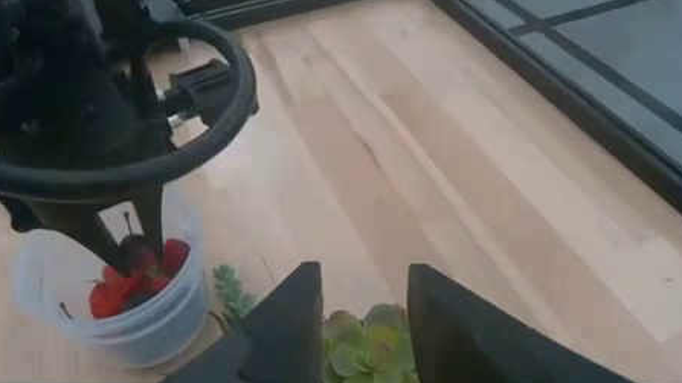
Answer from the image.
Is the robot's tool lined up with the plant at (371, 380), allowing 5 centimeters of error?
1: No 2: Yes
1
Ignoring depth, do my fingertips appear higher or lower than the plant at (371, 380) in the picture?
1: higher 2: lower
1
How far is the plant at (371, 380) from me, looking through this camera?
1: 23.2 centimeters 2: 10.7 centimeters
1
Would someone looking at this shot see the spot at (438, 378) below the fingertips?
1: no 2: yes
2
